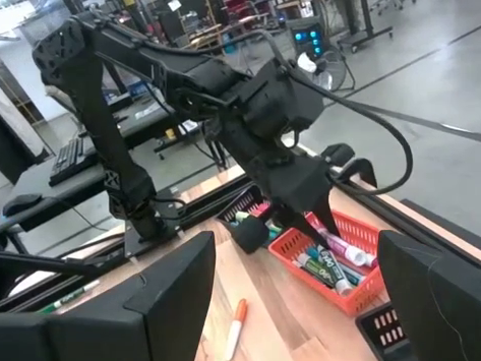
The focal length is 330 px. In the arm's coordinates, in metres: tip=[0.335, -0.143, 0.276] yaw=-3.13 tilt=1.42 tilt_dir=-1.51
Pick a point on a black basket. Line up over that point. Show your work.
Black basket: pixel (377, 323)
Going straight down, the gripper lands: below the picture
Gap right in the picture ~ 0.037 m
Gap up in the picture ~ 0.140 m
Picture right, in the arm's axes = (cos(yaw), sin(yaw)) = (cos(-3.13), sin(-3.13)) = (-1.000, -0.012)
Picture up, in the arm's axes = (-sin(yaw), cos(yaw)) = (0.012, -1.000)
Move = gap right * picture right + gap up * picture up = 0.037 * (-1.000, -0.012) + 0.140 * (0.012, -1.000) = (-0.035, -0.140) m
Target = tip + move = (0.335, -0.143) + (-0.035, -0.140) = (0.300, -0.283) m
Distance to move = sqrt((-0.035)**2 + (-0.140)**2) = 0.144 m
Already lined up (within 0.02 m)? 0.144 >= 0.02, so no
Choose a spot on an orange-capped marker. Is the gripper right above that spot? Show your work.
Orange-capped marker: pixel (241, 309)
Going straight down, the gripper lands: below the picture
Gap right in the picture ~ -0.132 m
Gap up in the picture ~ 0.227 m
Picture right, in the arm's axes = (cos(yaw), sin(yaw)) = (cos(-3.13), sin(-3.13)) = (-1.000, -0.012)
Picture up, in the arm's axes = (-sin(yaw), cos(yaw)) = (0.012, -1.000)
Move = gap right * picture right + gap up * picture up = -0.132 * (-1.000, -0.012) + 0.227 * (0.012, -1.000) = (0.135, -0.225) m
Target = tip + move = (0.335, -0.143) + (0.135, -0.225) = (0.470, -0.368) m
Distance to move = sqrt(0.135**2 + (-0.225)**2) = 0.262 m
Lined up (within 0.02 m)? 0.262 >= 0.02, so no
